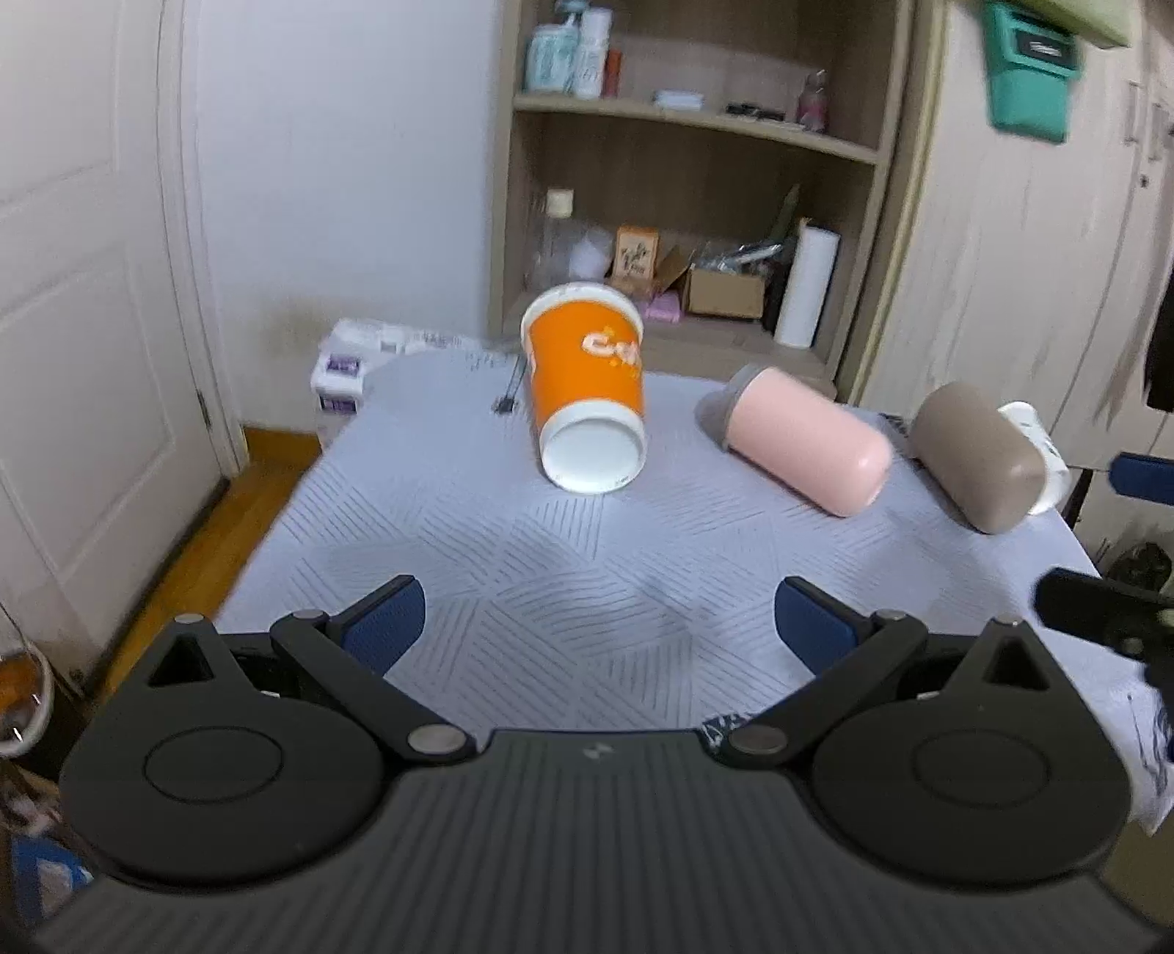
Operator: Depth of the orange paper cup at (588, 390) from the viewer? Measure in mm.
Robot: Somewhere near 301 millimetres.
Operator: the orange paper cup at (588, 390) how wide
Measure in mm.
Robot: 71 millimetres or so.
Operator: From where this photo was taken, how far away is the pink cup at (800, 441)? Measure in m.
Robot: Estimated at 0.319 metres.
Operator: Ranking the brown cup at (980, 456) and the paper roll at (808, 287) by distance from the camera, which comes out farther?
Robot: The paper roll is farther.
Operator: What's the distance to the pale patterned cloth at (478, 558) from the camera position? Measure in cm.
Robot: I'd estimate 27.0 centimetres.
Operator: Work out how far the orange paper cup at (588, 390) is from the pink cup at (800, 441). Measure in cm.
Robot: I get 13.4 centimetres.
